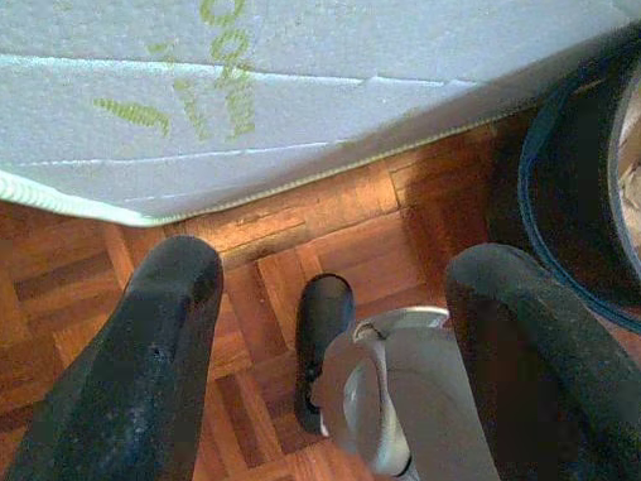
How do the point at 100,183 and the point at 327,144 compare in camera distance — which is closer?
the point at 100,183

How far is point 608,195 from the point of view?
0.388 m

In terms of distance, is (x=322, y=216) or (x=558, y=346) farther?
(x=322, y=216)

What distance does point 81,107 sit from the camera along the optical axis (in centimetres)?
18.4

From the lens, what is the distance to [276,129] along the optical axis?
31.0 centimetres

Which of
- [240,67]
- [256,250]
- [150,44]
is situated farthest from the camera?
[256,250]

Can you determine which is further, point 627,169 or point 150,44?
point 627,169

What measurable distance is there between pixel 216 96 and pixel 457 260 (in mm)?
145

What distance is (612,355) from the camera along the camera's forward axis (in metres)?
0.067

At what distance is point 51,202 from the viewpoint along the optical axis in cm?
29.7

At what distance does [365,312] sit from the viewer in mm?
651

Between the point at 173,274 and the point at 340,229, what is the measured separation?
1.857ft

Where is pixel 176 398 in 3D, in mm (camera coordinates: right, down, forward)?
(-20, 21, 68)

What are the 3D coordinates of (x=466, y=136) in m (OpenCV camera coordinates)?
(0.184, -0.132, 0.655)

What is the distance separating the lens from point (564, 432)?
65mm

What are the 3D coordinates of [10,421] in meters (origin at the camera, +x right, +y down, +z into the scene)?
(-0.385, 0.225, 0.611)

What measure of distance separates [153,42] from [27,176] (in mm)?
146

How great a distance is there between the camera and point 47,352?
0.616 meters

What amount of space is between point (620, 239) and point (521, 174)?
0.422 feet

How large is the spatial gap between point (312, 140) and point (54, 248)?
404 millimetres

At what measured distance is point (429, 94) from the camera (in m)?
0.354

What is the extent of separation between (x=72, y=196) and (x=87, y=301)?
335 mm

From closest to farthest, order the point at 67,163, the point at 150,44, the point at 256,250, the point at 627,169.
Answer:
the point at 150,44 → the point at 67,163 → the point at 627,169 → the point at 256,250
